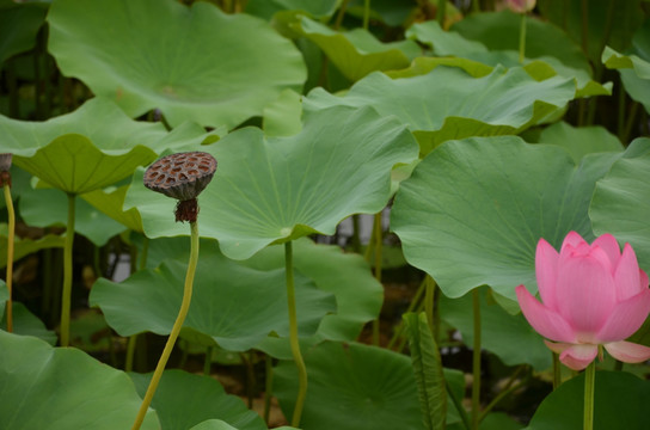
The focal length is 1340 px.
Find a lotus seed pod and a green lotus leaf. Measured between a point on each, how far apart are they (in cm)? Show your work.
Lotus seed pod: at (181, 174), depth ≈ 153.3 cm
Green lotus leaf: at (289, 180), depth ≈ 202.1 cm
Gap in the image plane ≈ 11.2 cm
Depth gap = 202.1 - 153.3 = 48.8 cm
Distance = sqrt(gap in the image plane^2 + depth gap^2) = sqrt(11.2^2 + 48.8^2) = 50.1 cm
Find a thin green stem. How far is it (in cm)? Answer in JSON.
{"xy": [67, 275], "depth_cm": 208.6}
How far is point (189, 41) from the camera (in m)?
2.783
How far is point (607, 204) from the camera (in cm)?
183.9
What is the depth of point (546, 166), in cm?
201.7
